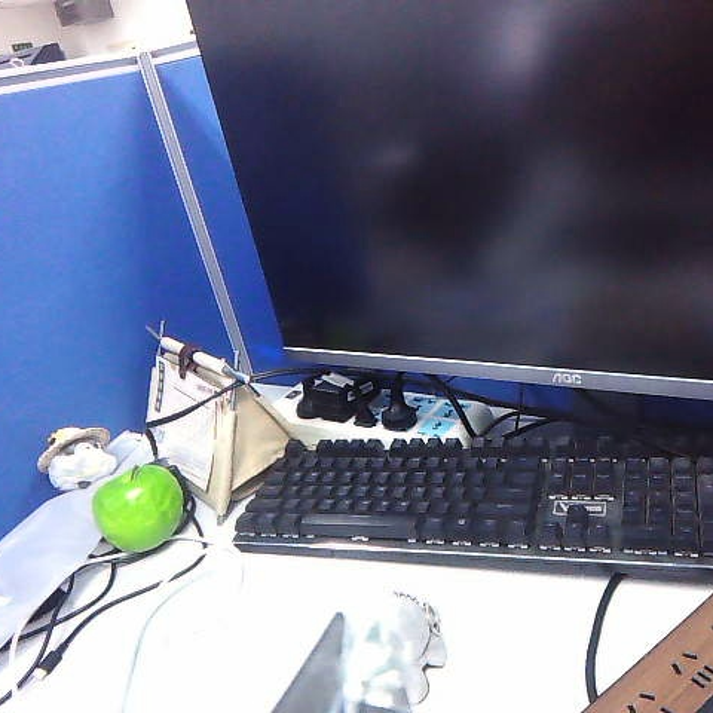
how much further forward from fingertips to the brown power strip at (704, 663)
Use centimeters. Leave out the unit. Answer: 19.7
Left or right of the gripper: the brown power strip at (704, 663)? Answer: right
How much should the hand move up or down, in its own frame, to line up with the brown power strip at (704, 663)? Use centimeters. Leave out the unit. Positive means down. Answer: 29.6
